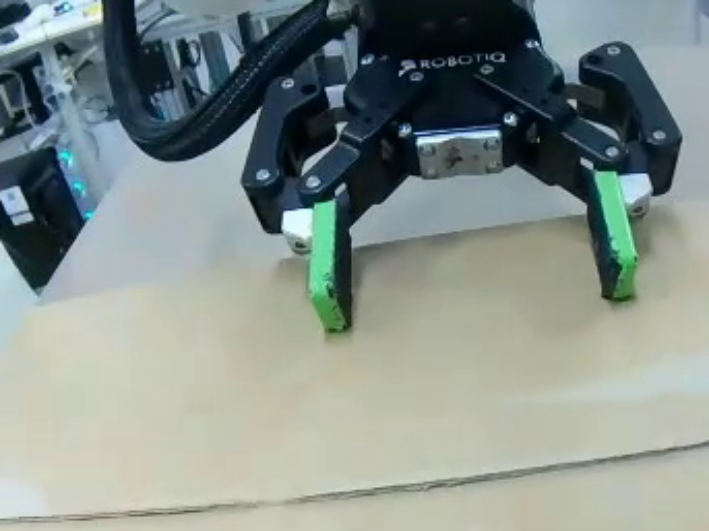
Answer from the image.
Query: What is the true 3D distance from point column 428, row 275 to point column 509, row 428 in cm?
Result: 8 cm.
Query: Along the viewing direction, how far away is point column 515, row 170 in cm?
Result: 54 cm.
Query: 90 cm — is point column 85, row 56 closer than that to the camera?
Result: No.
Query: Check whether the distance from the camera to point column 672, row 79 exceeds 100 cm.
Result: No.
